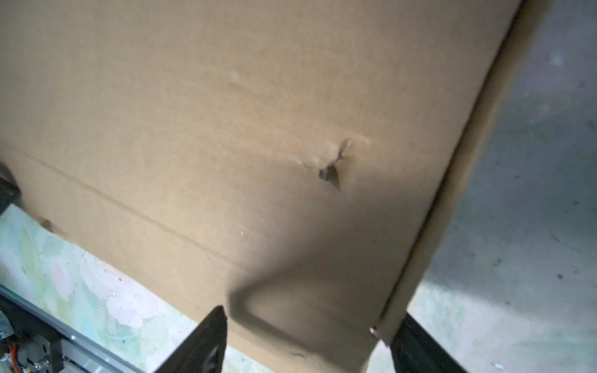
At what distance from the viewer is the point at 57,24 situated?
8.6 centimetres

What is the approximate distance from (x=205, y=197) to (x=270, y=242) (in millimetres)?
31

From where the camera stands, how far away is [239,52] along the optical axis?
0.07 metres

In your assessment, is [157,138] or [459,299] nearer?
[157,138]

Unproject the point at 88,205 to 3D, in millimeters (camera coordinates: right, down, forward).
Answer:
(-109, 6, 107)

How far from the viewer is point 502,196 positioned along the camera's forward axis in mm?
104

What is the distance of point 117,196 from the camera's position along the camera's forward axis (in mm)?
98

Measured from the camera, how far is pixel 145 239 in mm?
102

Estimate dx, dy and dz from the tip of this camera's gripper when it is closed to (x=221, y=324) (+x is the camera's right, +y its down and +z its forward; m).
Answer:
(-0.034, 0.001, -0.008)

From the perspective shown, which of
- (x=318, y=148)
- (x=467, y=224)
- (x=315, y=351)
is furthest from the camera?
(x=467, y=224)

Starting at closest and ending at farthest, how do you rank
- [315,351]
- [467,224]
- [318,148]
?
[318,148] → [315,351] → [467,224]

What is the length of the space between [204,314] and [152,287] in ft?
0.11

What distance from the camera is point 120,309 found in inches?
8.43

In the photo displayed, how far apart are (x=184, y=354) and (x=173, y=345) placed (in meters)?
0.18

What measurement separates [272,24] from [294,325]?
0.10 m

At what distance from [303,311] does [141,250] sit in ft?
0.28

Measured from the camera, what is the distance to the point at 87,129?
9.4 centimetres

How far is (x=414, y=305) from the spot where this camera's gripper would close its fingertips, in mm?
75

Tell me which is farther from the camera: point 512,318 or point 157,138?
point 512,318

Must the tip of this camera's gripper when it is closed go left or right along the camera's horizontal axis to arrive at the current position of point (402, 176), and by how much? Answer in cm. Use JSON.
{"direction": "right", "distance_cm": 2.9}

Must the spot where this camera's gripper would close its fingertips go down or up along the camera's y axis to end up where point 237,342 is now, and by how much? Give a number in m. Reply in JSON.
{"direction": "down", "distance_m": 0.019}

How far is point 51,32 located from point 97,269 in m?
0.21

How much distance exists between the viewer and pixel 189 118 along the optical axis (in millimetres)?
76

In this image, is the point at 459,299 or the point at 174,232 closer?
the point at 174,232

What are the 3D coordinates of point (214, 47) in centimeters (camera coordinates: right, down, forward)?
(-2.8, -4.4, 6.8)

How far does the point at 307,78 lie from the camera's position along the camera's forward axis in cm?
6.2

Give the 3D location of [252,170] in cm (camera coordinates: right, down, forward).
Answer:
(-1.7, -0.7, 7.4)
